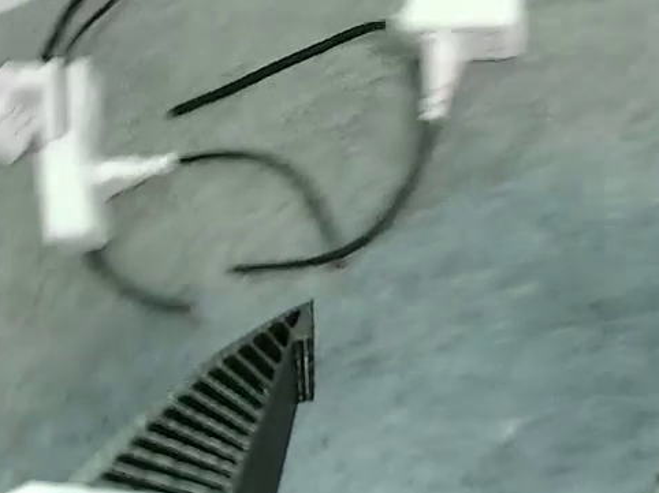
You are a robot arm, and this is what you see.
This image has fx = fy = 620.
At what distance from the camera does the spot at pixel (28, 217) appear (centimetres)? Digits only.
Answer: 33.5
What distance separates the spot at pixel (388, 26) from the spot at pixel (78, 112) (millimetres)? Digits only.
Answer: 163
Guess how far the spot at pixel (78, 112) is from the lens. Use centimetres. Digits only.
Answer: 31.6
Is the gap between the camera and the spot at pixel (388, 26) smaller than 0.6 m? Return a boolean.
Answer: True
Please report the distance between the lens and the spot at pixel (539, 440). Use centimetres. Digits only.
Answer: 21.9
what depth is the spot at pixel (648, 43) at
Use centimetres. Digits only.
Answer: 25.9
